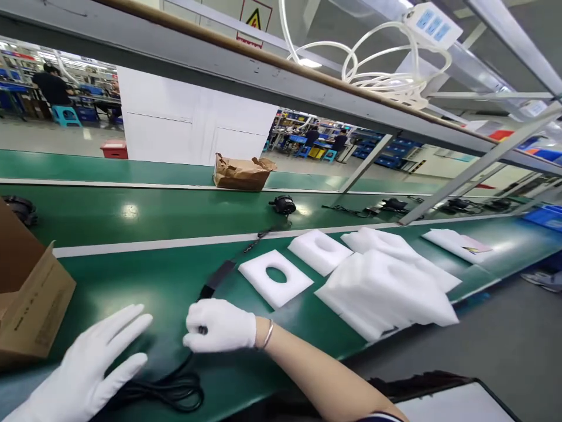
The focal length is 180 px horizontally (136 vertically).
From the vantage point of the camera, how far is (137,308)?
24.2 cm

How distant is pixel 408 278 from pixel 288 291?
0.875ft

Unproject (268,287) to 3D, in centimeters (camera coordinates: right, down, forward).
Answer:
(-3.5, 24.9, 46.1)

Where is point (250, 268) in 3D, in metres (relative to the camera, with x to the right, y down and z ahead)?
(-0.085, 0.203, 0.486)

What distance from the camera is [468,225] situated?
6.151 feet

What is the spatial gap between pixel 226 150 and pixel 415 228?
1711 mm

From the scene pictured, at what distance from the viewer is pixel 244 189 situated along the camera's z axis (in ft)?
3.176

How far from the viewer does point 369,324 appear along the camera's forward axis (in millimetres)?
479

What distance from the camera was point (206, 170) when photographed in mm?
1234

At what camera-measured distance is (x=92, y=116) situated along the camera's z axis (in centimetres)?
292.1

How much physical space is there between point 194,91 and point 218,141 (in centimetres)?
53.7

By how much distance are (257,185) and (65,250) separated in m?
0.825

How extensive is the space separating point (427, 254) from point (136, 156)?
2323 mm

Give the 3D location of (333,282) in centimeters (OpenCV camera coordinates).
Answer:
(12.4, 23.7, 51.1)

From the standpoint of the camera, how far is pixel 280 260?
21.64 inches

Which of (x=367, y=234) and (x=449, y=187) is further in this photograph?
(x=449, y=187)

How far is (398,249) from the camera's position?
73.7cm

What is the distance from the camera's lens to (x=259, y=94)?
61.2 centimetres

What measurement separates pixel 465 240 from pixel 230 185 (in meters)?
1.388
